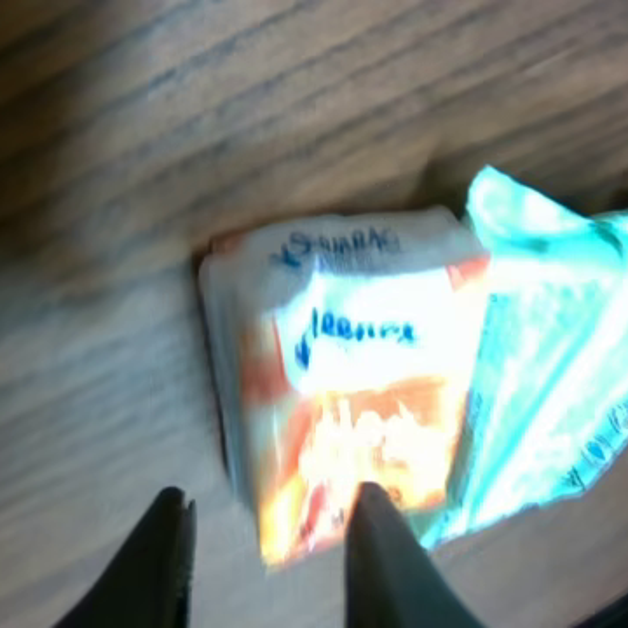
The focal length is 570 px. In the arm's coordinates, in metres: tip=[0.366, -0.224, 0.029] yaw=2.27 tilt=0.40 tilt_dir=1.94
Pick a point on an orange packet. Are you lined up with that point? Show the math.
Orange packet: at (348, 393)
Spot straight below the gripper: (192, 376)
Offset right in the image ≈ 0.023 m
Offset up in the image ≈ 0.010 m (as if seen from straight overhead; perspective puts the point's pixel below the landing spot)
Image right, in the arm's axes = (cos(yaw), sin(yaw)) = (cos(2.27), sin(2.27)) = (-0.644, 0.765)
Image up, in the arm's axes = (-sin(yaw), cos(yaw)) = (-0.765, -0.644)
Move = offset right · image right + offset up · image up = 0.023 · (-0.644, 0.765) + 0.010 · (-0.765, -0.644) = (-0.022, 0.011) m
Goal = tip + move = (0.366, -0.224) + (-0.022, 0.011) = (0.344, -0.213) m
Length of the move = √((-0.022)² + 0.011²) = 0.025 m
Lined up (within 0.02 m)? 0.025 ≥ 0.02, so no
